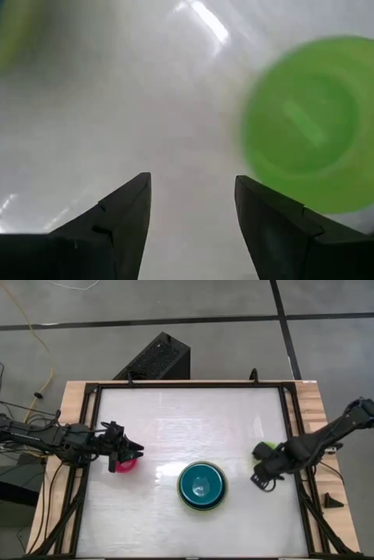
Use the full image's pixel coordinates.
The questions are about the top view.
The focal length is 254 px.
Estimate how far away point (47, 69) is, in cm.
22.0
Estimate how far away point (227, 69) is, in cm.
20.4
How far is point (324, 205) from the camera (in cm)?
20.5
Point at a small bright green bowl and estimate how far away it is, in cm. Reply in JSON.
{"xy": [320, 124], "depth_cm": 19.9}
